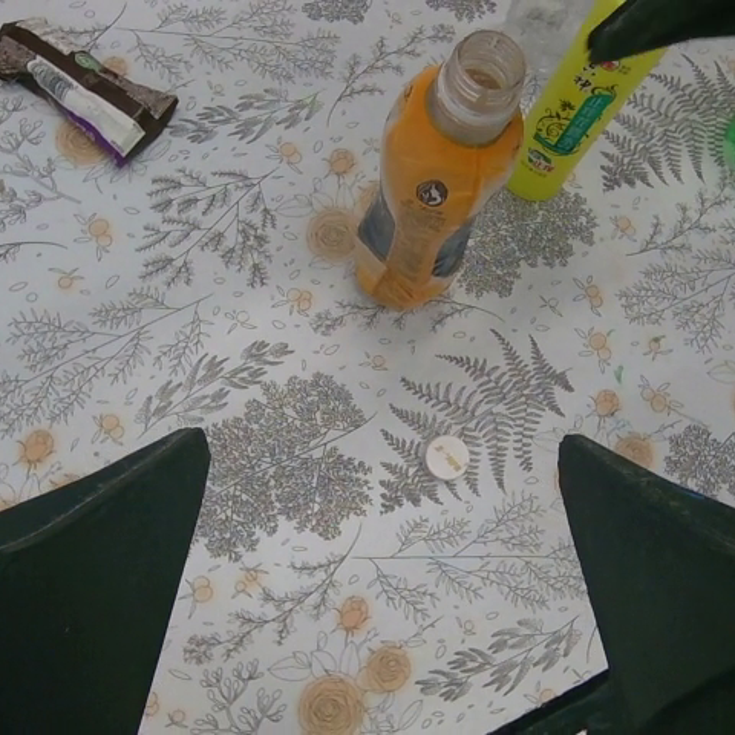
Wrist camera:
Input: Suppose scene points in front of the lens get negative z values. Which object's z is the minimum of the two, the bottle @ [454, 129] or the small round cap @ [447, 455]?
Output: the small round cap
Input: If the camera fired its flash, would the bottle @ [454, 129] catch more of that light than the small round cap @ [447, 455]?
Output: yes
